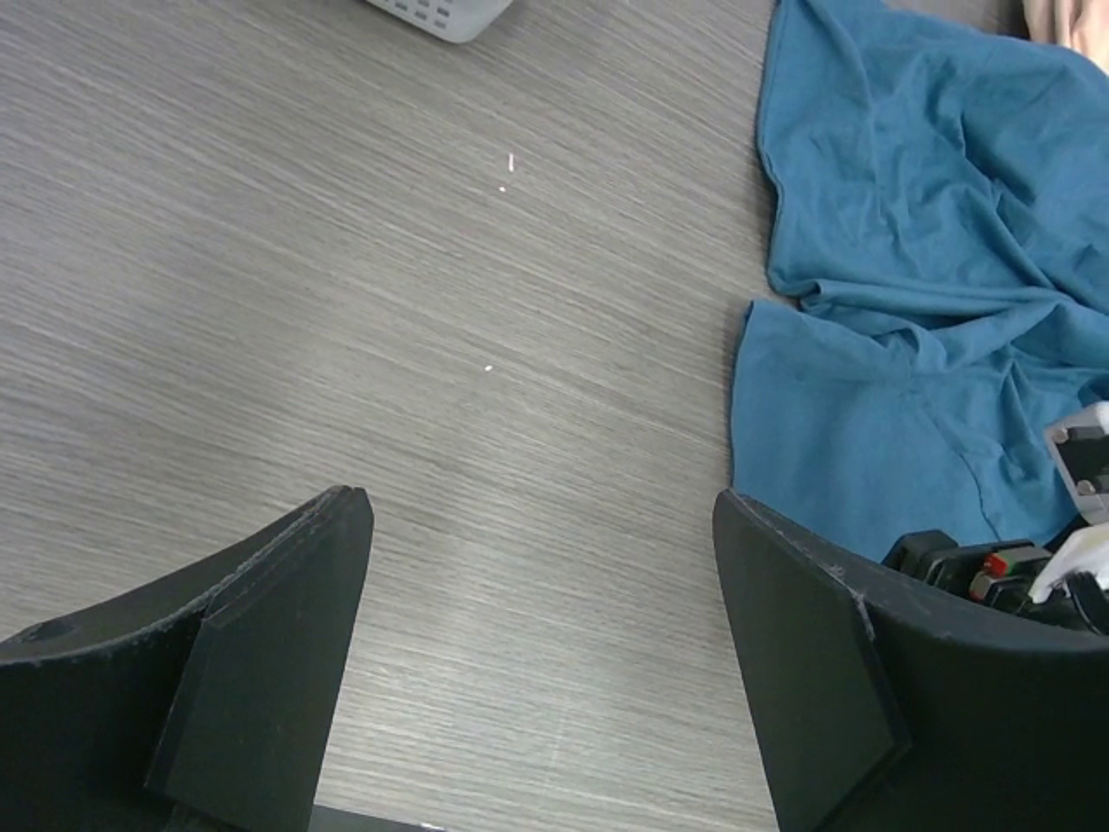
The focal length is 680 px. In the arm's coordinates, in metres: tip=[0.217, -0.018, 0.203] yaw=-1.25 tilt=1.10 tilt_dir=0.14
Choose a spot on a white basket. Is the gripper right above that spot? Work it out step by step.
White basket: pixel (447, 26)
Going straight down, the gripper lands at: (408, 528)
Error right in the picture ≈ 0.005 m
Error up in the picture ≈ 0.257 m
Picture right, in the arm's axes = (cos(yaw), sin(yaw)) = (cos(-1.25), sin(-1.25)) = (0.315, -0.949)
Picture up, in the arm's axes = (-sin(yaw), cos(yaw)) = (0.949, 0.315)
Move = error right × picture right + error up × picture up = 0.005 × (0.315, -0.949) + 0.257 × (0.949, 0.315) = (0.245, 0.076) m
Target = tip + move = (0.217, -0.018) + (0.245, 0.076) = (0.462, 0.058) m
Distance to move = √(0.245² + 0.076²) = 0.257 m
Lined up (within 0.02 m)? 0.257 ≥ 0.02, so no
